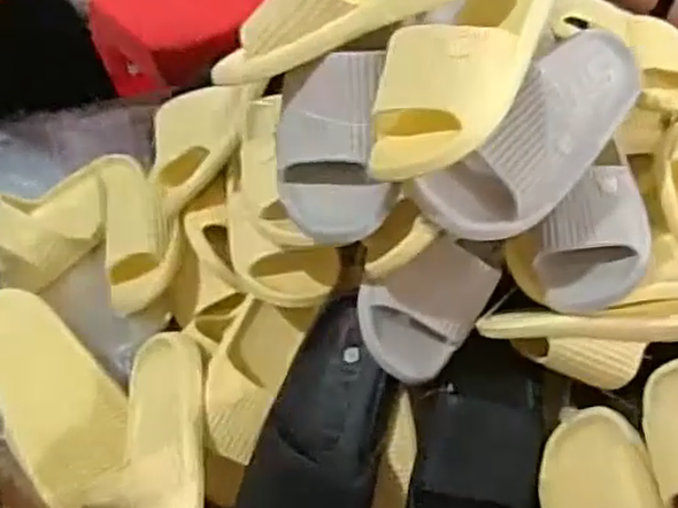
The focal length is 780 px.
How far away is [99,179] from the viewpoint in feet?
3.402

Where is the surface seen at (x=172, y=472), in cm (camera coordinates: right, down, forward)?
(-14.3, 19.5, 73.1)

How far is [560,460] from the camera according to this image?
692mm

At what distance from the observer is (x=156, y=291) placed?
91.0cm

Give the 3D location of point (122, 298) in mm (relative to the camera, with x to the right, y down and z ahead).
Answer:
(-235, 50, 934)

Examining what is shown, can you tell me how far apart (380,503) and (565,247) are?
28.8 cm

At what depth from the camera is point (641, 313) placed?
736 millimetres

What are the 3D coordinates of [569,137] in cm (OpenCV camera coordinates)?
(19.0, -9.6, 62.3)

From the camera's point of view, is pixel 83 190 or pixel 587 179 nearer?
pixel 587 179

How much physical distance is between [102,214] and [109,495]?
384 millimetres

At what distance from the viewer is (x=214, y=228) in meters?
0.857

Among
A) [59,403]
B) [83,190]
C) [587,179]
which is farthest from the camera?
[83,190]

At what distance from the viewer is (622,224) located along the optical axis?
68.2cm

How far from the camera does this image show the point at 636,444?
2.149 feet

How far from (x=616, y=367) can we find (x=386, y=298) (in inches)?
8.59

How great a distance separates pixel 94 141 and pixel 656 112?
2.423 feet

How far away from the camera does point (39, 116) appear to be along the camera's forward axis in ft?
3.760

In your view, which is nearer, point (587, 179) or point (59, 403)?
point (587, 179)

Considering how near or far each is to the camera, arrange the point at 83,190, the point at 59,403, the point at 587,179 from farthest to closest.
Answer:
the point at 83,190 → the point at 59,403 → the point at 587,179

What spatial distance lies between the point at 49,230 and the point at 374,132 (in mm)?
526

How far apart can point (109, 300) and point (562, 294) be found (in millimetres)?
530

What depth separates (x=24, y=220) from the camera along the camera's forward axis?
993mm
